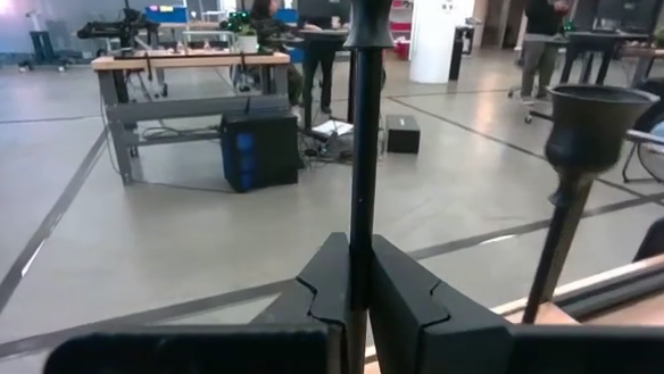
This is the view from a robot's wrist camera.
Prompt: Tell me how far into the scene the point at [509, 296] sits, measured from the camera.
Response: 1.47 meters from the camera.

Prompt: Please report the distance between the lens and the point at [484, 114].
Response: About 3.87 meters.

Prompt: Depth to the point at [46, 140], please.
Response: I'd say 3.14 meters.

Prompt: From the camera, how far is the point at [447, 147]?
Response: That's 3.07 meters.

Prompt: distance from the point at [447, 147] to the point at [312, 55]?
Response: Just about 1.33 meters.

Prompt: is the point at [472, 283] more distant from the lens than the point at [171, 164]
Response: Nope

